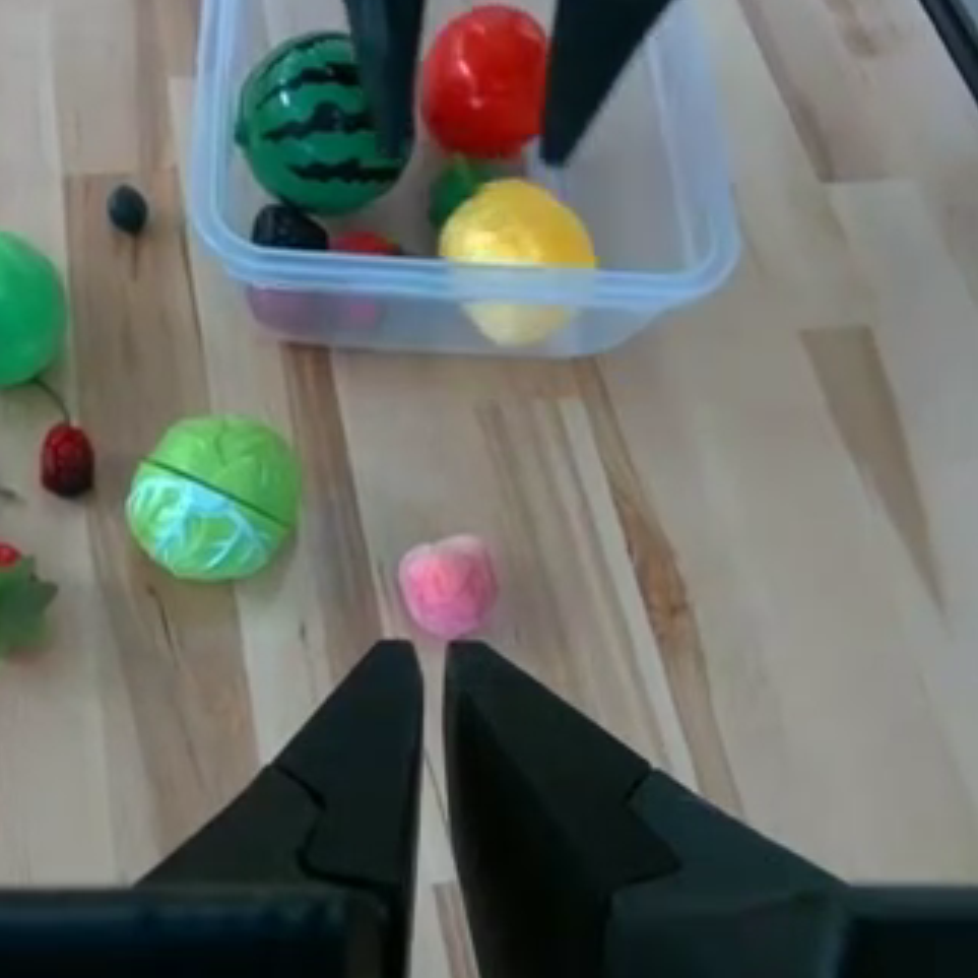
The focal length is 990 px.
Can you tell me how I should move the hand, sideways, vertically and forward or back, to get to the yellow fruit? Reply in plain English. Head 0.038 m to the right, 0.036 m up and 0.237 m forward.
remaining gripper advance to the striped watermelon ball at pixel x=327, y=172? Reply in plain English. Roughly 0.264 m ahead of the tips.
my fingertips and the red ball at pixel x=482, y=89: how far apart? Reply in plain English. It's 0.288 m.
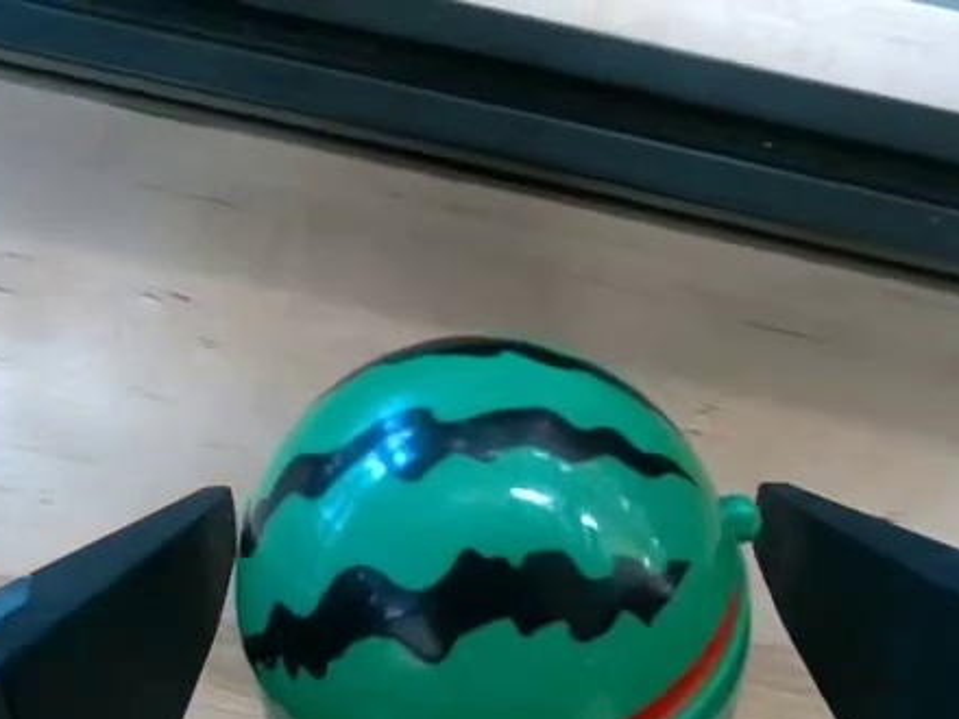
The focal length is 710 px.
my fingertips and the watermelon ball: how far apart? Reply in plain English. It's 0.044 m.
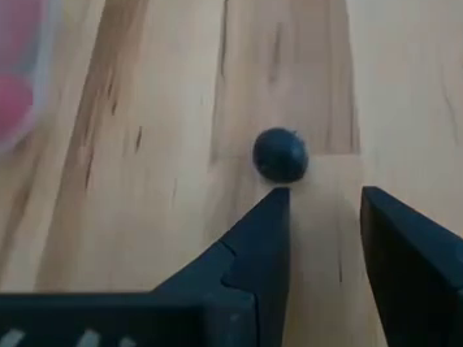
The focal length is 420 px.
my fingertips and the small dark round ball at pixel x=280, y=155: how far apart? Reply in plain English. It's 0.020 m.
